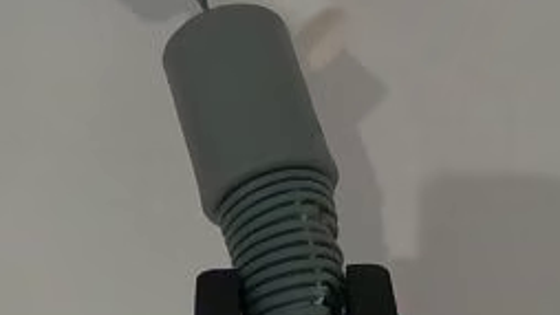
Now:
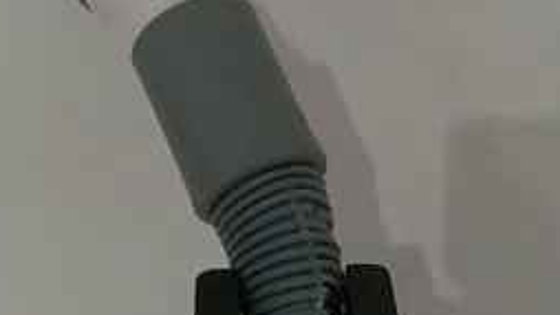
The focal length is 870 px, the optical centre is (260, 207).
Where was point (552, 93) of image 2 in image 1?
out of view
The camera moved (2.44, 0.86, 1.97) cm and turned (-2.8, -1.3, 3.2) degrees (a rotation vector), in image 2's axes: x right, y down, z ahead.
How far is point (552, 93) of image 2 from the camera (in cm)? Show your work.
Match in image 1: out of view, so can't triangulate
Estimated depth ≈ 24.9 cm
